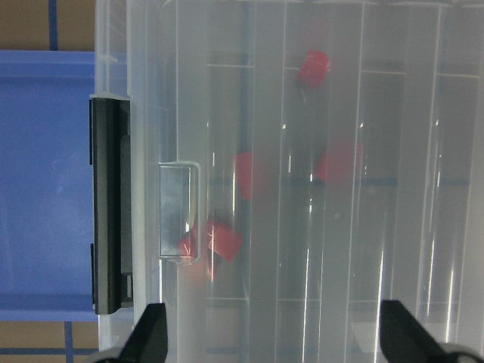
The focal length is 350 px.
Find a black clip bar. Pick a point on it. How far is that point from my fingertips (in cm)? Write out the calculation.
Where the fingertips would meet: at (271, 308), depth ≈ 16.0 cm
Black clip bar: at (110, 205), depth ≈ 28.0 cm
Ahead = object depth - fingertip depth = 28.0 - 16.0 = 12.0 cm
Right of the fingertips ≈ -11.9 cm
Down from the fingertips ≈ -4.0 cm
Straight-line distance = sqrt(ahead^2 + right^2 + down^2) = sqrt(12.0^2 + (-11.9)^2 + (-4.0)^2) = 17.4 cm
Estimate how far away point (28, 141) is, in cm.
44.3
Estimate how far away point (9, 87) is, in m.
0.434
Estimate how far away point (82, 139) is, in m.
0.444
